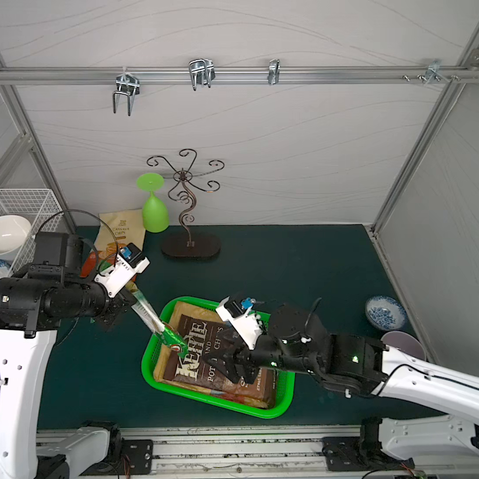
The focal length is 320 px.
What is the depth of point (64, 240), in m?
0.457
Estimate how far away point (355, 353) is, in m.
0.471
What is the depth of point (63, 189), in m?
1.123
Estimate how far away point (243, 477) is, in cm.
73.2
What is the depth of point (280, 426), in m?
0.809
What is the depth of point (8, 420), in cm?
36.2
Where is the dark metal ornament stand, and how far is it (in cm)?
(188, 245), 116.7 cm
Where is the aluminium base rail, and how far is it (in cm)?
(286, 464), 74.2 cm
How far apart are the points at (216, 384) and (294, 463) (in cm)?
25.1
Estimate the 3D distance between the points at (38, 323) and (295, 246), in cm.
97.2
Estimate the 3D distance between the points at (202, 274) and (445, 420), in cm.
75.9
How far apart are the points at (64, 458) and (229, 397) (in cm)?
41.8
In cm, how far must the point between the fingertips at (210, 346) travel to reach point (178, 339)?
6.3
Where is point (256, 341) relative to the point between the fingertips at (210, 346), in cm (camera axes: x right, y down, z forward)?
8.0, -2.9, -7.2
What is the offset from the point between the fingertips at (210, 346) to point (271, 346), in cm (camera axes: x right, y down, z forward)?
10.4, -2.5, -9.1
